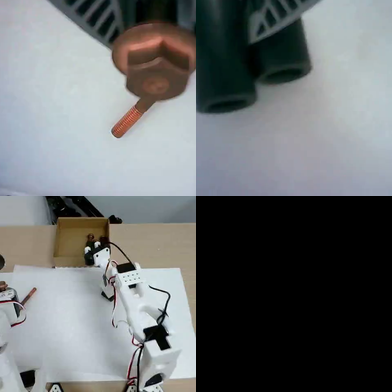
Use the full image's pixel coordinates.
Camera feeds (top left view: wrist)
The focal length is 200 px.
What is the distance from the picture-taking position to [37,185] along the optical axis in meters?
0.28

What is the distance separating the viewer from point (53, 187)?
282mm

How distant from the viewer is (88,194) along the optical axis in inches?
10.84

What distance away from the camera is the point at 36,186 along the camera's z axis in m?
0.28

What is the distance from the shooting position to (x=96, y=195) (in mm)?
274

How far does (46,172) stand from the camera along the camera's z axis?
0.950 ft
